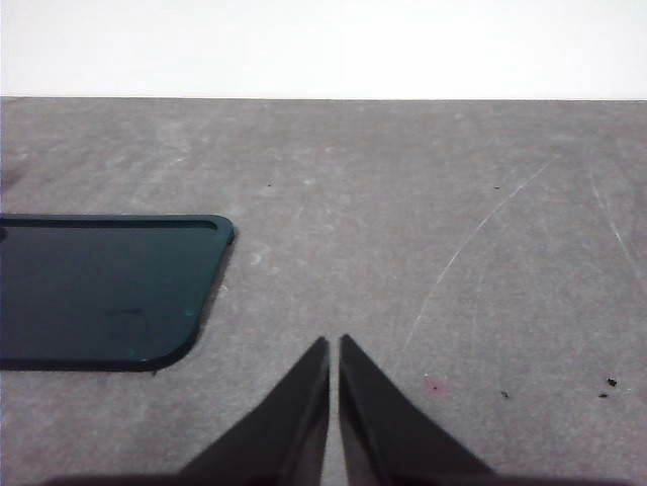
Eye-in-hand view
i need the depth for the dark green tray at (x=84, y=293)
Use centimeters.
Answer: 31.4 cm
